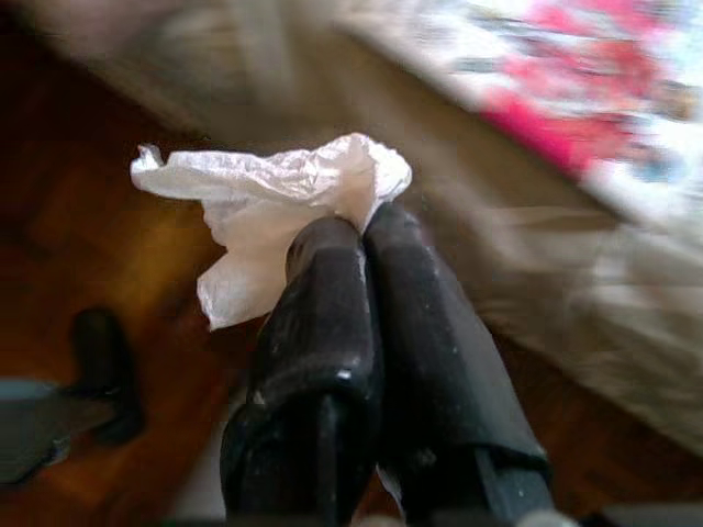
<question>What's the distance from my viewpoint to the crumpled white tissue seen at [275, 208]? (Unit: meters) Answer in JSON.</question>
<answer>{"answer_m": 0.099}</answer>
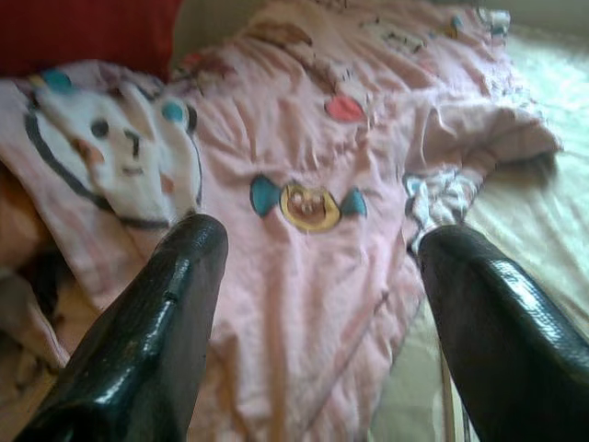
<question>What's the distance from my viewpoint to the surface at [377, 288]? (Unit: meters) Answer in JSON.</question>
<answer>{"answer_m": 0.367}</answer>
